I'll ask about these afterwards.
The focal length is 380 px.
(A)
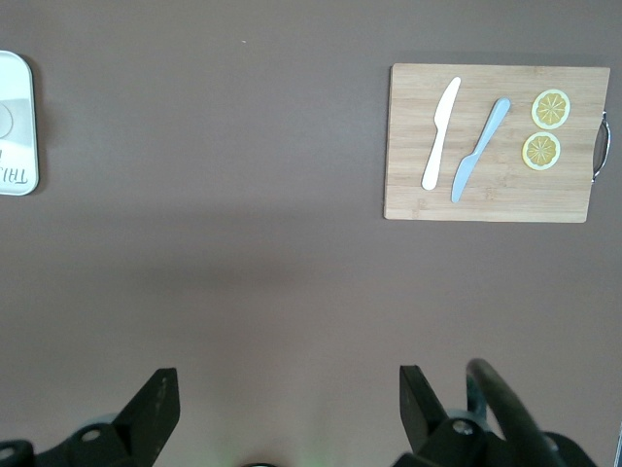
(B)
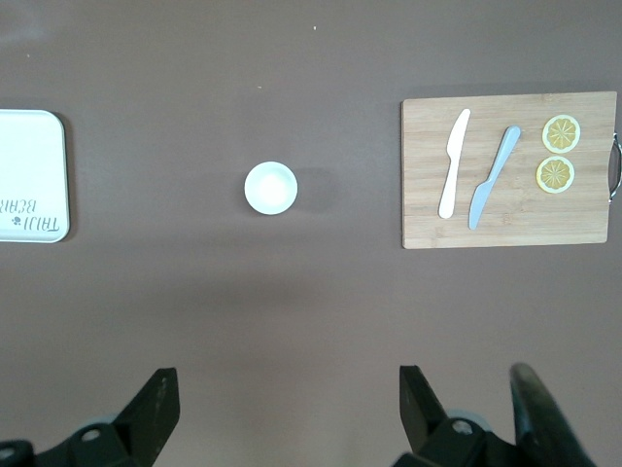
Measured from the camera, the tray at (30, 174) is 0.635m away.
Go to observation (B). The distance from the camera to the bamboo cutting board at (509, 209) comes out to 0.604m.
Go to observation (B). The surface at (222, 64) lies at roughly 0.603m from the camera.
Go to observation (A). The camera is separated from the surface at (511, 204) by 0.604m.
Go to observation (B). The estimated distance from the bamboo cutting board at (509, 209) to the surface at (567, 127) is 0.153m.
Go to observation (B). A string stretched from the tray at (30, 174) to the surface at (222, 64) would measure 0.378m.
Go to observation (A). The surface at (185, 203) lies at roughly 0.619m from the camera.
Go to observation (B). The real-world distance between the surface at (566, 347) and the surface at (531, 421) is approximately 0.622m.
